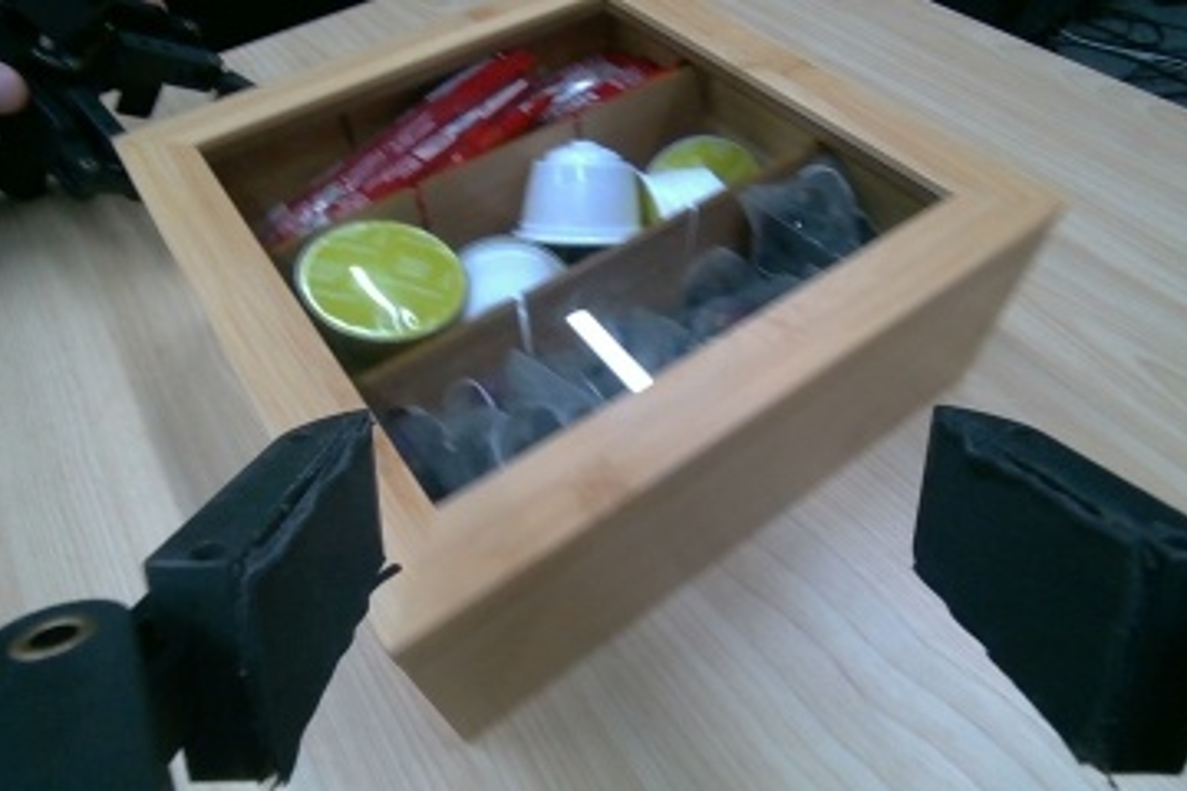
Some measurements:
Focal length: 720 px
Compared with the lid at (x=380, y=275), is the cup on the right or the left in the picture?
right
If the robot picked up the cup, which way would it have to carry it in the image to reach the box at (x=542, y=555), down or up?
down
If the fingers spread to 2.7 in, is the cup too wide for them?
No
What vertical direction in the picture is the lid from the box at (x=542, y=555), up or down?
up
